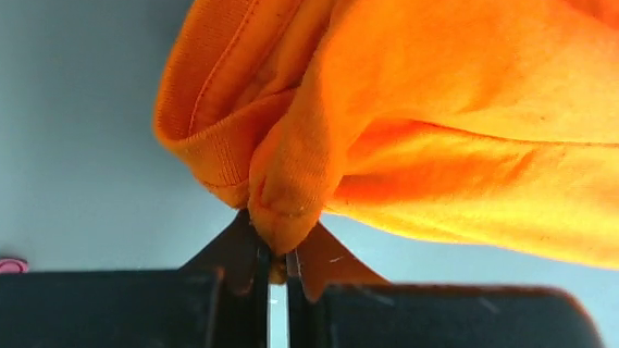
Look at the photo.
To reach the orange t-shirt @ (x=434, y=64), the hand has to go right.
